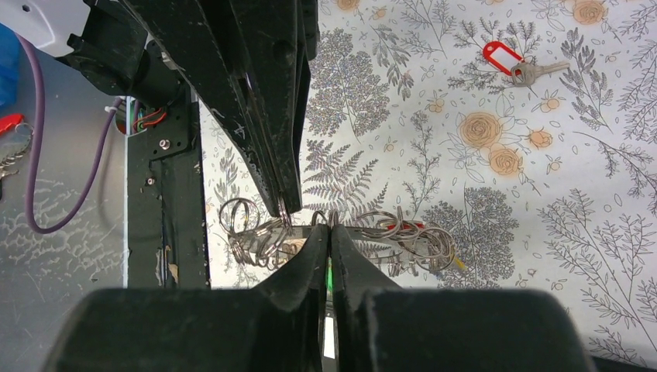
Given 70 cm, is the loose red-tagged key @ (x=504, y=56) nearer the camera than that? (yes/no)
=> Yes.
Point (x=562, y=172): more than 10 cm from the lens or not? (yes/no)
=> Yes.
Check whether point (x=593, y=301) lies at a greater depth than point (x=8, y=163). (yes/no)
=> No.
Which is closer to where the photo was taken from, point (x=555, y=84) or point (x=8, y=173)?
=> point (x=555, y=84)
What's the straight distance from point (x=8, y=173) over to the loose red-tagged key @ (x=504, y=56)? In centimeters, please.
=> 76.0
